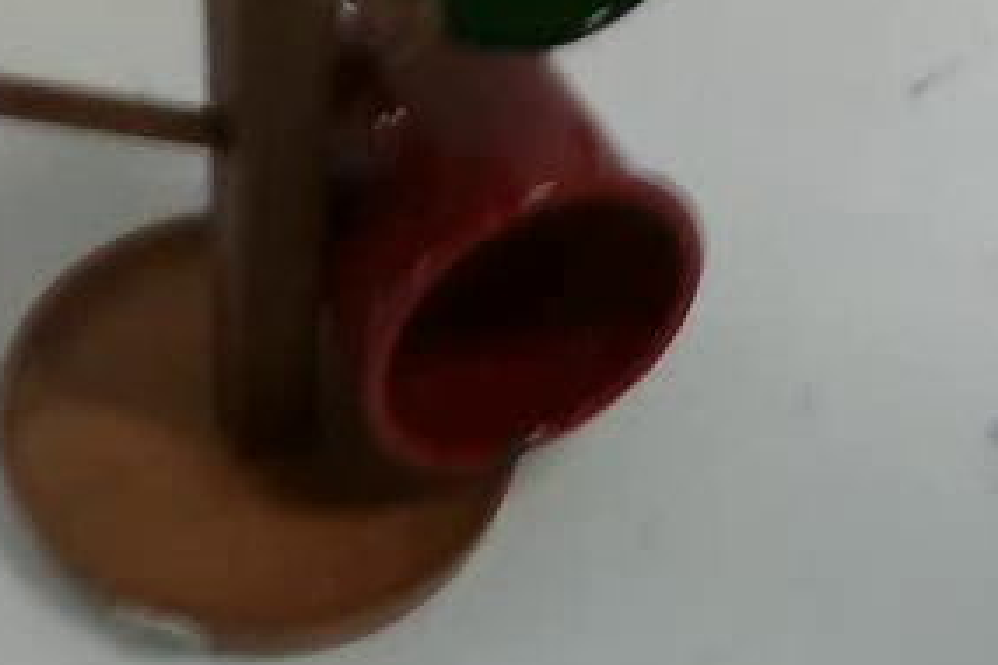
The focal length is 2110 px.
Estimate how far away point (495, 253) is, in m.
0.589
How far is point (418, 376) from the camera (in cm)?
56.7
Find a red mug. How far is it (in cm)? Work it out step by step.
Pixel: (513, 278)
Edge pixels: (333, 251), (700, 275)
Size in the image = √((700 − 333)² + (275 − 251)²) = 368 px
True size ≈ 9.6 cm
Depth = focal length × true size / size in the image = 2110 × 9.6 / 368 = 55.0 cm
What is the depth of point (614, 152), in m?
0.527
